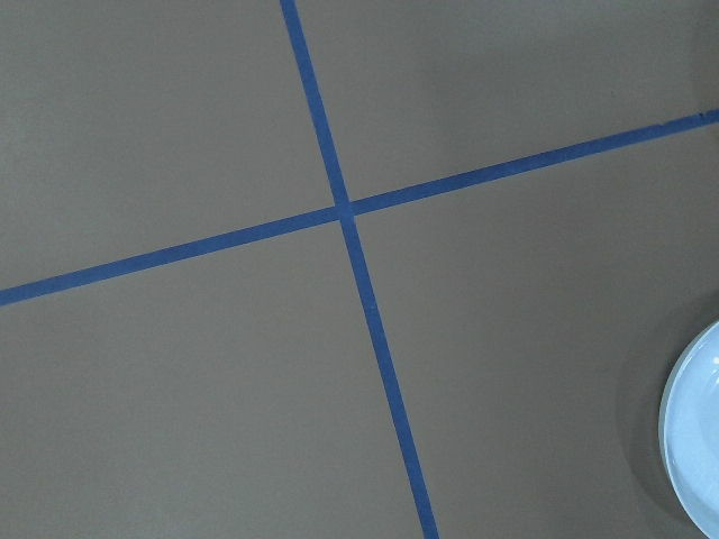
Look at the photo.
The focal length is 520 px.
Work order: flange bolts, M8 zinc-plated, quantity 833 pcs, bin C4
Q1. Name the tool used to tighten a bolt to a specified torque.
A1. A torque wrench

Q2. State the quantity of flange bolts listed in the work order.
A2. 833 pcs

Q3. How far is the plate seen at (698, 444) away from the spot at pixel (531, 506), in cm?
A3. 12.9 centimetres

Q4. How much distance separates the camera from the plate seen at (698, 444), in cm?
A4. 37.8 centimetres

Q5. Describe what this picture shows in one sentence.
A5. A plain grey-brown surface is crossed by two blue lines, with part of a round, pale, dish-like object at the right edge.

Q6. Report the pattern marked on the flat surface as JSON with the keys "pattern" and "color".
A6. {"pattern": "two crossing lines", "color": "blue"}

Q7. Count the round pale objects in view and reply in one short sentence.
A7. There is one round pale object in view.

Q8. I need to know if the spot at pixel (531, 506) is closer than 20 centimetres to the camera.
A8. no

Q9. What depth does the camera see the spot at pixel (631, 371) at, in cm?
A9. 38.8 centimetres

